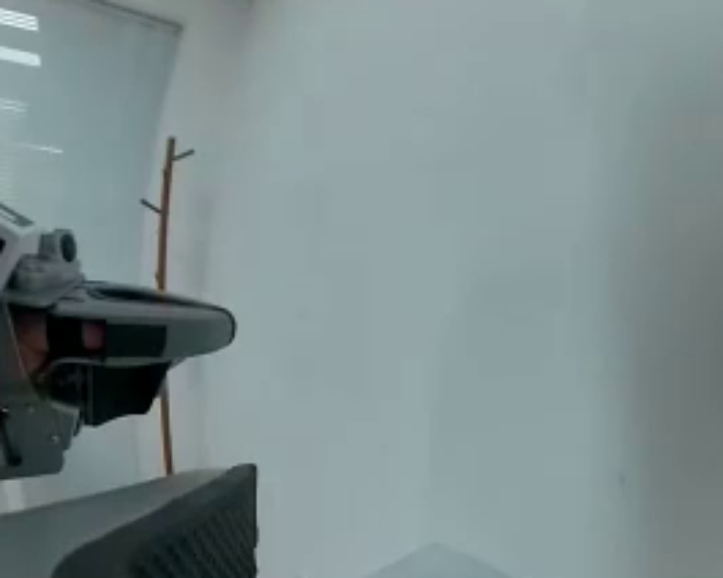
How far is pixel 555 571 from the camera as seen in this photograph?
0.367 meters

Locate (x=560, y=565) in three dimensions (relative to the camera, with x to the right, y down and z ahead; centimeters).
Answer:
(19.2, 30.5, 36.1)

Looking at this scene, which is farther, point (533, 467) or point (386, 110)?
point (386, 110)

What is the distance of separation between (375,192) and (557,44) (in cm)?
38.1

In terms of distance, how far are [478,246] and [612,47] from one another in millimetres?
280

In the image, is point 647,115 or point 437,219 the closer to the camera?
point 647,115

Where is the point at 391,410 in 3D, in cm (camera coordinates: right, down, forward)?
(4.0, 18.4, 62.2)

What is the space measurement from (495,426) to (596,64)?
17.03 inches

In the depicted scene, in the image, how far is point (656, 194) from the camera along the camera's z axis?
0.301 metres

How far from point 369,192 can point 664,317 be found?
52.8 centimetres

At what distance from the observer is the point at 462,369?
501mm

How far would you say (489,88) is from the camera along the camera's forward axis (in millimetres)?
490

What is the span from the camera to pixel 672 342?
284mm

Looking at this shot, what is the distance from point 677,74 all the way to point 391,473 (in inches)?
25.39

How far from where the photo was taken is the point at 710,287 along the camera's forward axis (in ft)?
0.844

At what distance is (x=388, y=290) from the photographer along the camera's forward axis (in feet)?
2.115

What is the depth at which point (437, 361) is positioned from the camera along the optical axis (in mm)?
540

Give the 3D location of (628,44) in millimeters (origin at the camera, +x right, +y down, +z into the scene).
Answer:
(261, -261, 324)

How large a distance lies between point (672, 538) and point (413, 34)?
2.652ft

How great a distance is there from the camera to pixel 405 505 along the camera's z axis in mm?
586

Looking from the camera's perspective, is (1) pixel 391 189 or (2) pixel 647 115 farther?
(1) pixel 391 189
